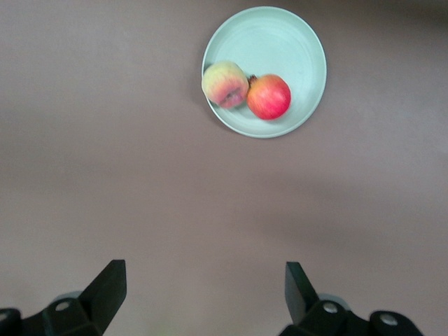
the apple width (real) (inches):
3.0
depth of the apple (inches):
18.1
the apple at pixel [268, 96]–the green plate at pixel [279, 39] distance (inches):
4.9
